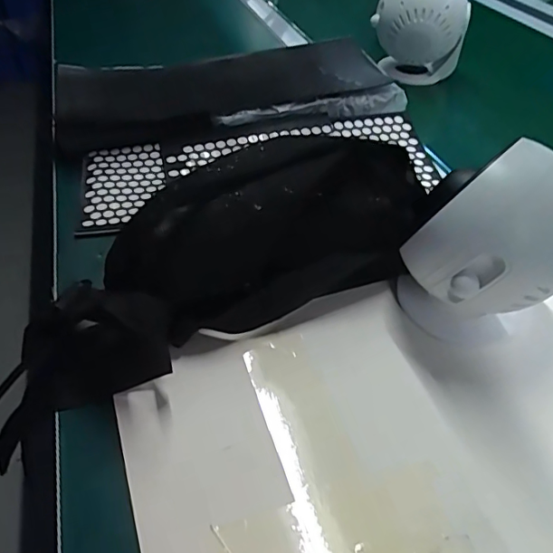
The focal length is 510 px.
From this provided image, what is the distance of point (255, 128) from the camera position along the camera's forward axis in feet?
1.747

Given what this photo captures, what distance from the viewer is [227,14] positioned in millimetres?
1067

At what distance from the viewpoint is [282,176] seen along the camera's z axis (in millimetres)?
357

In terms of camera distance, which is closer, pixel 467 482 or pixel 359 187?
pixel 467 482

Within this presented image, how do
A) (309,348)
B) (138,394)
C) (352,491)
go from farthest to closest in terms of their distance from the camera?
(309,348), (138,394), (352,491)

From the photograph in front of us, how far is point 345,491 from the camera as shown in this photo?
0.298 m

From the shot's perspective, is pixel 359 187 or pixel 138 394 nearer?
pixel 138 394

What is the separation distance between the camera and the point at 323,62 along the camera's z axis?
590mm

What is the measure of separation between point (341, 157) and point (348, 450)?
19.7 cm

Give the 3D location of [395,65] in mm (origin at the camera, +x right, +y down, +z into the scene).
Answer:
(174, -309, 741)

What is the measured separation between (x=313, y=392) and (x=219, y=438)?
0.068 metres

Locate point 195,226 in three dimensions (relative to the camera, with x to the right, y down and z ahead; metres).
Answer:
(-0.054, -0.033, 0.337)

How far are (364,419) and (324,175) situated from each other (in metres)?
0.169

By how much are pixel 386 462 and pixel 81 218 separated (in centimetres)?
31.9

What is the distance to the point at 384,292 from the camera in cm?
40.4

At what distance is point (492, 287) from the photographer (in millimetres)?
312

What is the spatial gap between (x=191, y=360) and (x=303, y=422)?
0.086 metres

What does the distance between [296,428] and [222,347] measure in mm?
77

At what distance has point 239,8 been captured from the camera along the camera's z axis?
1.057 m

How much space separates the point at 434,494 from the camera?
0.298 metres

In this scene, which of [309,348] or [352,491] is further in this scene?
[309,348]

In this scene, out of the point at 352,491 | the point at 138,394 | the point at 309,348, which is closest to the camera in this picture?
the point at 352,491

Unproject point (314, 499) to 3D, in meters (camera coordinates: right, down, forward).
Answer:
(0.021, 0.122, 0.292)
